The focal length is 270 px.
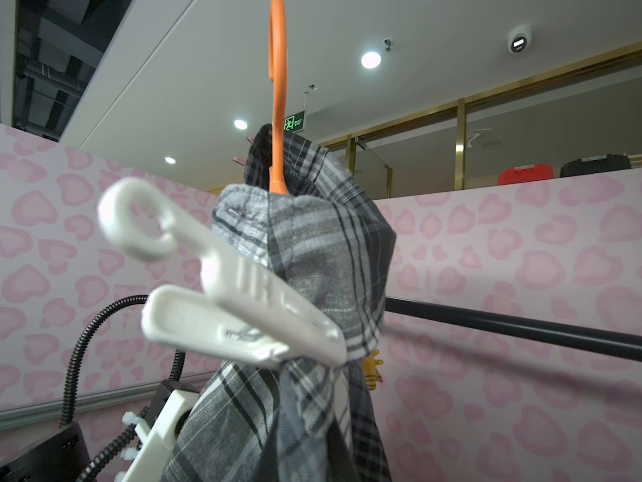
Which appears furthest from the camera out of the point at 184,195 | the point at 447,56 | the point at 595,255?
the point at 447,56

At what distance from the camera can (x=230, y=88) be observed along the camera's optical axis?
2.035 m

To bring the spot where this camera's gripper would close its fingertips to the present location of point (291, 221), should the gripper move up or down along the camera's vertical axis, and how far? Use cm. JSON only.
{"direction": "up", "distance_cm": 5.7}

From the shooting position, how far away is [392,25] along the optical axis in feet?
4.872

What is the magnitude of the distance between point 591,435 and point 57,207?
1.096 meters

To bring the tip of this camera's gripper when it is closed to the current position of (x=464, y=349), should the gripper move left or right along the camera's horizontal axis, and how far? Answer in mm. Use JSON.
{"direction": "right", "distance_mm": 302}

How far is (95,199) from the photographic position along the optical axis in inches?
24.72

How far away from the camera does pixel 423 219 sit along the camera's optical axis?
2.215 ft

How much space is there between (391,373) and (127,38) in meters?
2.327

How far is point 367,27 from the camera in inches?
59.02

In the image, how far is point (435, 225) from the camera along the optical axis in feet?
2.151

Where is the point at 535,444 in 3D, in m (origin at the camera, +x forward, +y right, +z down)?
(0.493, 0.370, 0.330)

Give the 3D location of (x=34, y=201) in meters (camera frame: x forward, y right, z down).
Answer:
(0.542, -0.625, -0.081)

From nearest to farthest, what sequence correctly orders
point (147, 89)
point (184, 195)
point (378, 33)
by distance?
point (184, 195)
point (378, 33)
point (147, 89)

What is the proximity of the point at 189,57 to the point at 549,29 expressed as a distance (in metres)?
2.076

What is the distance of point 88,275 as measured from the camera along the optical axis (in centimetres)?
61.6

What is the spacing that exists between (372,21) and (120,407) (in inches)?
73.58

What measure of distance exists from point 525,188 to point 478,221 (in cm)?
9.8

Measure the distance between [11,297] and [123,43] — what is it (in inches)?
75.51

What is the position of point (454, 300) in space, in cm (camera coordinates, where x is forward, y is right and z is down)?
(60.9, 28.9, 12.1)

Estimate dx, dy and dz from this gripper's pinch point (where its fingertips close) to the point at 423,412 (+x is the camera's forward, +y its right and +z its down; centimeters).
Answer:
(50.9, 22.8, 29.8)

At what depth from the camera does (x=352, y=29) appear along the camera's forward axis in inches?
59.49

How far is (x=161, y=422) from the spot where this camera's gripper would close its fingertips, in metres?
0.152

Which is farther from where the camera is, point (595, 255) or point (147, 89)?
point (147, 89)

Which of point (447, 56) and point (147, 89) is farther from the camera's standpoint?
point (147, 89)

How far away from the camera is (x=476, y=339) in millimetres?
573
